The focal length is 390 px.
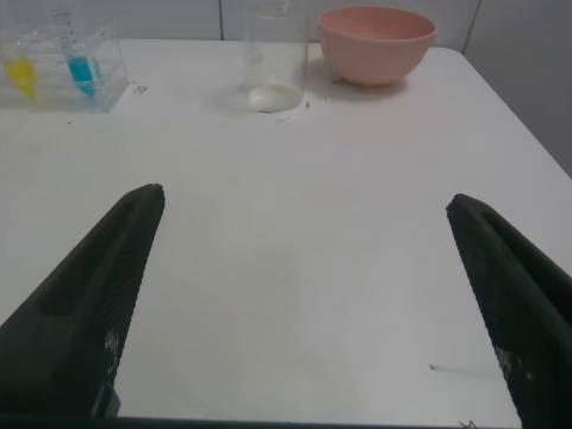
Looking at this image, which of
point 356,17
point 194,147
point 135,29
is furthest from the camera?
point 135,29

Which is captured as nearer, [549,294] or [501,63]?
[549,294]

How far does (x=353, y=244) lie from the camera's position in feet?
1.001

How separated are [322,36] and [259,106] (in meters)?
0.120

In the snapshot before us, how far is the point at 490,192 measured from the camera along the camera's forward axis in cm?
36.4

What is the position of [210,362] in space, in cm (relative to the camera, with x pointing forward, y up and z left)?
(22.8, -8.8, 4.5)

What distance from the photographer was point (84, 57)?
418 mm

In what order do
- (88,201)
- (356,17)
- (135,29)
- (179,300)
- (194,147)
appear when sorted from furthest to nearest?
(135,29) → (356,17) → (194,147) → (88,201) → (179,300)

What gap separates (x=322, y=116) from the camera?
458 mm

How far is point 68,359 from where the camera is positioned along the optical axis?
0.066m

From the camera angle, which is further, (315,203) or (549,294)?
(315,203)

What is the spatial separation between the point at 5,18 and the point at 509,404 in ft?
2.719

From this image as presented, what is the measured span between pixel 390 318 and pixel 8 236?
29.7 centimetres

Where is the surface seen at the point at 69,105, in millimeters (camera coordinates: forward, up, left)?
(459, 132, 262)

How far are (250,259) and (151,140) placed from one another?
0.657 feet

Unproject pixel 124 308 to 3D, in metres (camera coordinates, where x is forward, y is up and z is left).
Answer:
(0.091, -0.022, 0.039)

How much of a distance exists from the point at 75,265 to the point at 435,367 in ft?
0.709

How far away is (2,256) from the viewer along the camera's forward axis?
282mm

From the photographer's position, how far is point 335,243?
0.305 m

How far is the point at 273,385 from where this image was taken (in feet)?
0.720

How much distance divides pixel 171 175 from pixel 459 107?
359 mm

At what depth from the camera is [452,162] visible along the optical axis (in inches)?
15.59

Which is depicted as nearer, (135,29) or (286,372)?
(286,372)
